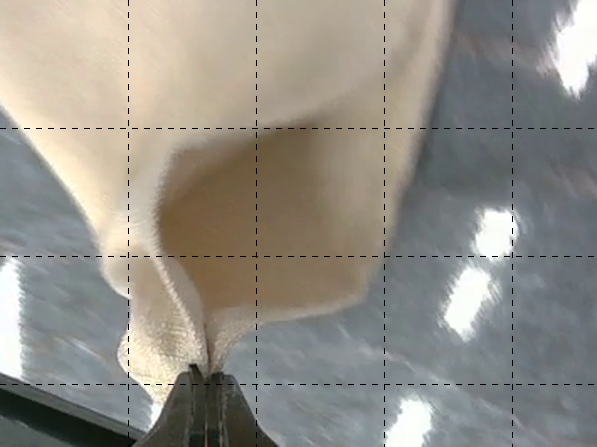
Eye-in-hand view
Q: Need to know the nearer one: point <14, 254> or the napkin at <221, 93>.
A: napkin at <221, 93>
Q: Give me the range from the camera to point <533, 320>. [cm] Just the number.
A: 19.0
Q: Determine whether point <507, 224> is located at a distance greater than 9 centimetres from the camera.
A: yes
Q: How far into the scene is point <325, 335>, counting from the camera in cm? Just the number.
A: 20.9
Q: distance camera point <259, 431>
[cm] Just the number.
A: 10.3
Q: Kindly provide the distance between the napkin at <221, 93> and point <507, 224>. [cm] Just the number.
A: 8.3
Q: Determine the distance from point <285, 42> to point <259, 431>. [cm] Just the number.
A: 10.7
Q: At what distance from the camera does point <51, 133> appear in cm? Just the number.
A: 19.8
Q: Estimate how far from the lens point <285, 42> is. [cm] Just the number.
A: 17.4
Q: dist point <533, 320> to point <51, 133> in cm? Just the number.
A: 15.1
